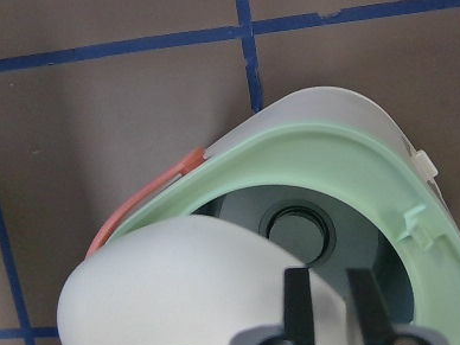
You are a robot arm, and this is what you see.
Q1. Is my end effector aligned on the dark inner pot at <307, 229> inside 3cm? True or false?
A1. false

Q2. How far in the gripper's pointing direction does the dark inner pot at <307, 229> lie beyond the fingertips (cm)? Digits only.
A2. 22.4

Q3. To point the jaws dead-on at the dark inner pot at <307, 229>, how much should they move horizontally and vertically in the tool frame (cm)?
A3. 0.2 to the right and 5.1 down

